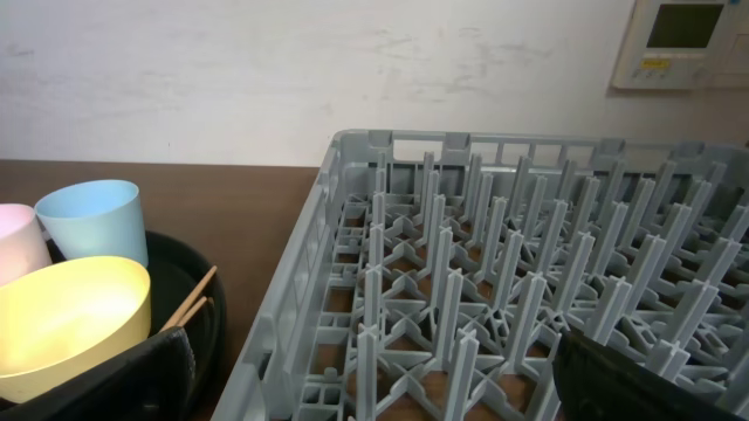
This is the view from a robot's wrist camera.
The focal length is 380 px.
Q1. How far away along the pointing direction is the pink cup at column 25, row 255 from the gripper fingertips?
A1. Roughly 7.2 inches.

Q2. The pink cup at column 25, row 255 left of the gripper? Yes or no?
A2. Yes.

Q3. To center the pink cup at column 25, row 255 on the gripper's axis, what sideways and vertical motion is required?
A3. 10.9 inches to the left; 3.4 inches down.

